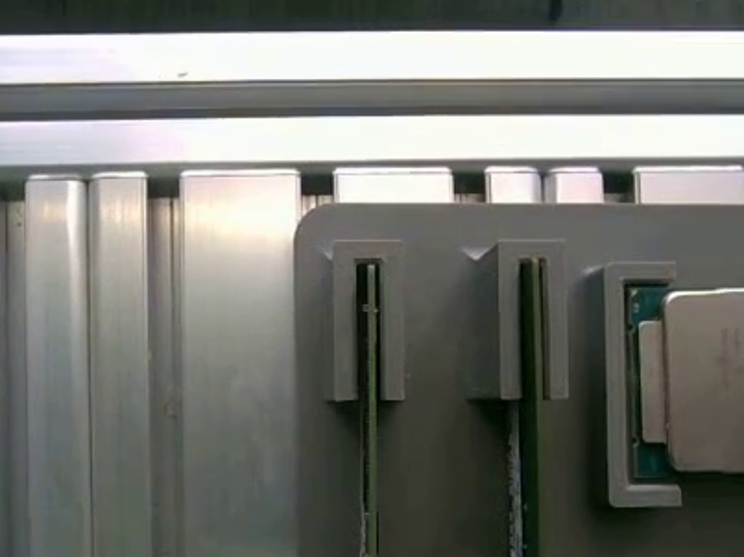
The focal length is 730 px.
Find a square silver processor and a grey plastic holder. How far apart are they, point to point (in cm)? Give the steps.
Square silver processor: at (739, 356), depth: about 16.9 cm
Grey plastic holder: at (493, 379), depth: about 16.4 cm
Difference in the image plane: about 5.9 cm
Depth difference = 16.9 - 16.4 = 0.5 cm
Total distance = sqrt(difference in the image plane^2 + depth difference^2) = sqrt(5.9^2 + 0.5^2) = 5.9 cm
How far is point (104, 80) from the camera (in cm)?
18.8
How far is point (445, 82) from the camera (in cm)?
19.2
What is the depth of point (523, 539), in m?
0.165
